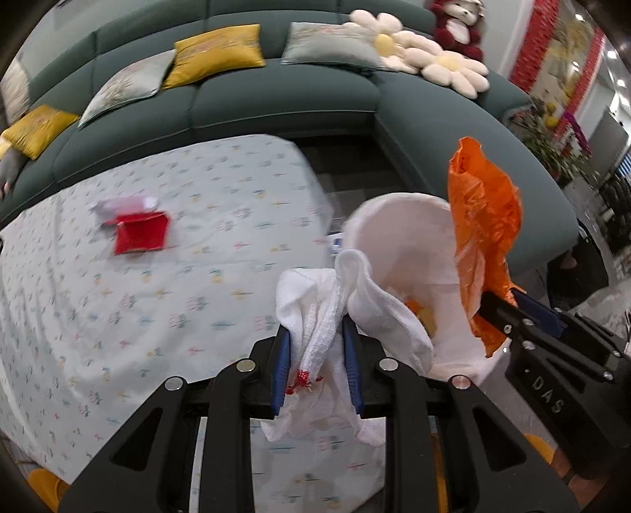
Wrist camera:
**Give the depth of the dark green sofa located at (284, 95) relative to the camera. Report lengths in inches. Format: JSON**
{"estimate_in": 27.5}

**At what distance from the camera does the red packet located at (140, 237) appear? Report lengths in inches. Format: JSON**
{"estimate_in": 10.4}

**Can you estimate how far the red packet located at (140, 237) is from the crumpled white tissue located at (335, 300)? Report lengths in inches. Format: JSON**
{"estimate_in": 11.5}

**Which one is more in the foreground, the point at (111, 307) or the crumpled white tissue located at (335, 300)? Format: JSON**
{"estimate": "crumpled white tissue located at (335, 300)"}

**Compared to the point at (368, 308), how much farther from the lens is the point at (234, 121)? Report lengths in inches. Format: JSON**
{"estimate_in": 23.6}

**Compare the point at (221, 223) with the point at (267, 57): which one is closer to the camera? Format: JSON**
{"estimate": "point at (221, 223)"}

